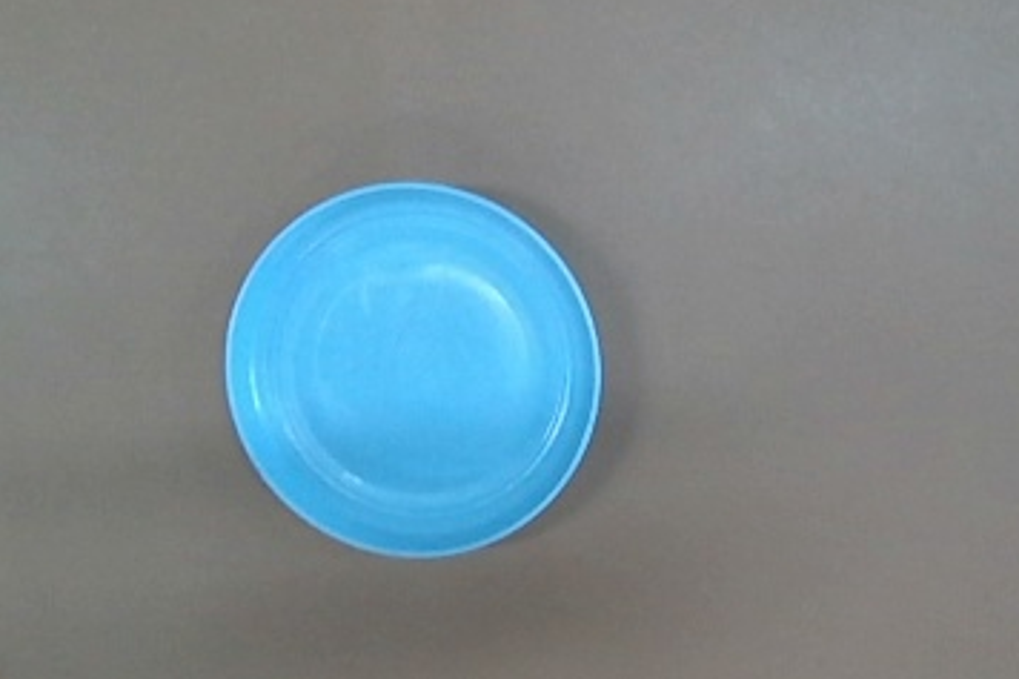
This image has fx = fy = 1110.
Q: Distance of the blue plate from the lens? Report lengths in centimeters. Number only.
A: 60.0
Q: The blue plate width? Report lengths in centimeters. Number only.
A: 19.7
